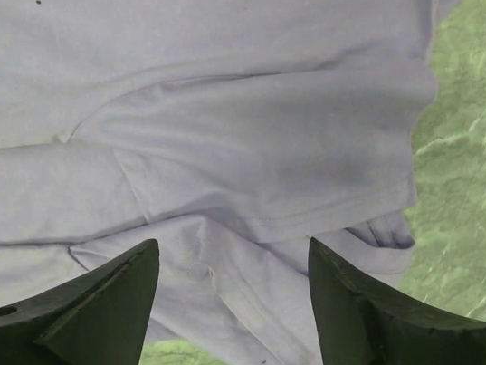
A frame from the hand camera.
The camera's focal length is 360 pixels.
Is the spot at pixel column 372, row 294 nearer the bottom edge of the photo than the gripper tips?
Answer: yes
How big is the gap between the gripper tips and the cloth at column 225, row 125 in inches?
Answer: 4.1
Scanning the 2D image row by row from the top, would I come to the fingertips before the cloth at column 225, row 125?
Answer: no
